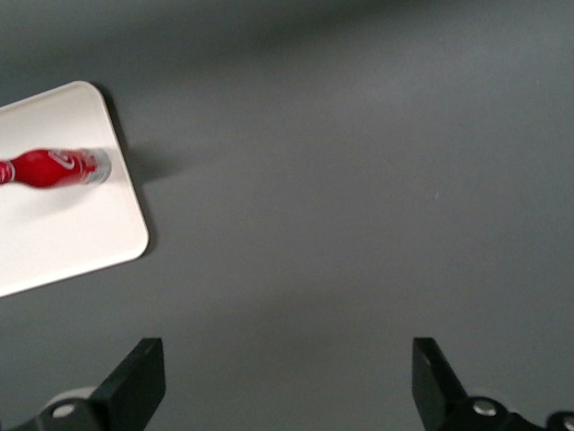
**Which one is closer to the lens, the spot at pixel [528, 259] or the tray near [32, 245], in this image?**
The spot at pixel [528, 259].

